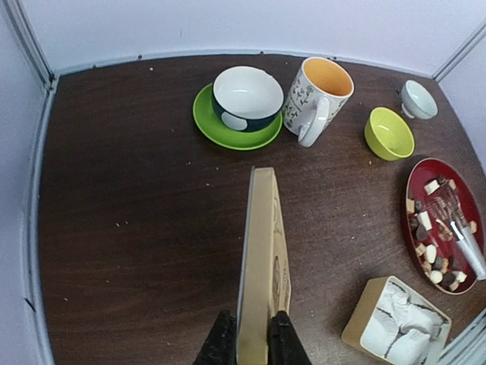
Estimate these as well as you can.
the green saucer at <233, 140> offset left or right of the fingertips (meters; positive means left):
0.03
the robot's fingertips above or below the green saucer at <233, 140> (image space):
below
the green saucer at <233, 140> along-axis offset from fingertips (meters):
0.33
